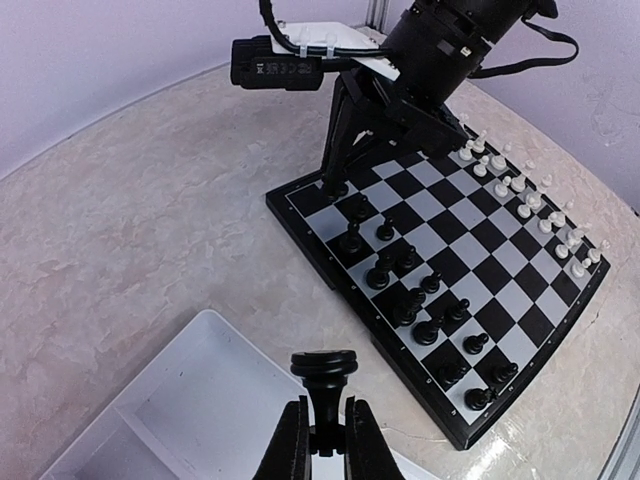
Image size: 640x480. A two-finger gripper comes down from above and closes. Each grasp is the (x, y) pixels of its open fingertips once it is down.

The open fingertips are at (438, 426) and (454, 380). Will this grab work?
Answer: No

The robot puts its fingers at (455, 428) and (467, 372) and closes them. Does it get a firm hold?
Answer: No

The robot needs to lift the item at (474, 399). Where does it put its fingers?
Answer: [[480, 422], [488, 379]]

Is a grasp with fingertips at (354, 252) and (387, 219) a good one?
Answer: No

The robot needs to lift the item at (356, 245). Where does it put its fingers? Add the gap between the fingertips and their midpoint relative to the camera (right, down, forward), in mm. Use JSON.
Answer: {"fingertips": [[334, 255], [363, 229]], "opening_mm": 38, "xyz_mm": [24, 1, 298]}

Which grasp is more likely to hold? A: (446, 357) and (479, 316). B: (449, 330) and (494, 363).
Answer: B

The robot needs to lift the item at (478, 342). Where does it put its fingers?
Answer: [[457, 367], [489, 325]]

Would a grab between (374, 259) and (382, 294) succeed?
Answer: Yes

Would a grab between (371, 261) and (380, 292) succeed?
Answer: Yes

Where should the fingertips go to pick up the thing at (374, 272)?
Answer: [[358, 278], [398, 272]]

